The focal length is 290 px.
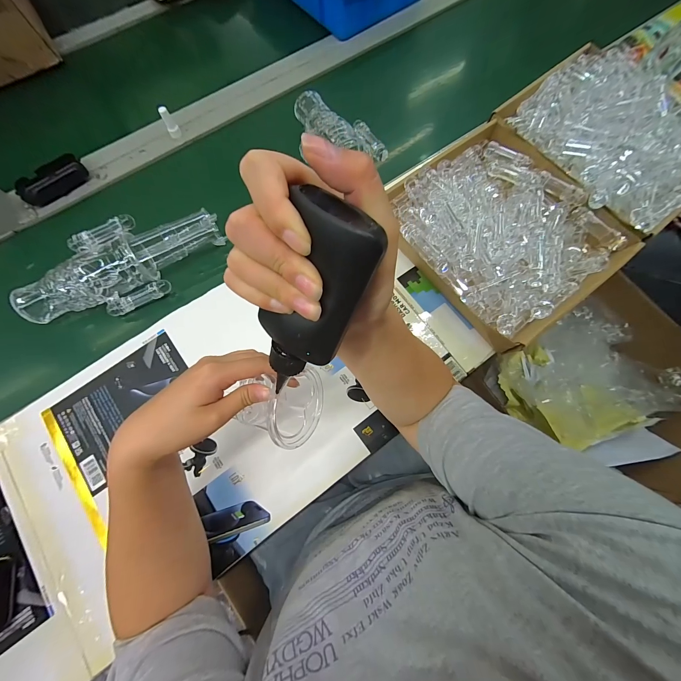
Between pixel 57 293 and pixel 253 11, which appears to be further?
pixel 253 11

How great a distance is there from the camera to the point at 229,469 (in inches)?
15.31

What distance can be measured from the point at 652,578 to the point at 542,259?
1.219 ft

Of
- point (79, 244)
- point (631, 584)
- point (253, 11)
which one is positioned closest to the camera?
point (631, 584)

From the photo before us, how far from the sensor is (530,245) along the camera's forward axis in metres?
0.428

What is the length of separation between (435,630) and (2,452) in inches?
22.02

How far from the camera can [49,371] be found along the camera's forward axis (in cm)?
78.5

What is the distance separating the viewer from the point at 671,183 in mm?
451

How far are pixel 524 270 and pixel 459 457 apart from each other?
10.94 inches

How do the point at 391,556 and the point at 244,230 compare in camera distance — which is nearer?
the point at 244,230

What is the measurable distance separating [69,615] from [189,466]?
0.203m

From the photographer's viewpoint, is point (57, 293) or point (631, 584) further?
point (57, 293)

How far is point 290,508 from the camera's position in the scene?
381 millimetres

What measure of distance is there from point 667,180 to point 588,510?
1.848 feet

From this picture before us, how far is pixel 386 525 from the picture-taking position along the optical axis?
30.0 cm

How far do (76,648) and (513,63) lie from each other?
5.872ft

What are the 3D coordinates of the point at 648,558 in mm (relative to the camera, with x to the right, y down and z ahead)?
(168, 118, 158)

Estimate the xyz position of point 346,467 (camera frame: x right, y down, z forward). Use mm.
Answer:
(8, 173, 395)

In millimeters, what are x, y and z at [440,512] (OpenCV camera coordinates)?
(97, 167, 282)

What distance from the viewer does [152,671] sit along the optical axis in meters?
0.235

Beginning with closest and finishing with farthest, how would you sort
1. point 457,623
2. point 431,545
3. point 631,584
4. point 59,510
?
point 631,584 → point 457,623 → point 431,545 → point 59,510

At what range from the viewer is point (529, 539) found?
7.94 inches

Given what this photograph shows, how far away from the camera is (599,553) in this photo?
6.71 inches
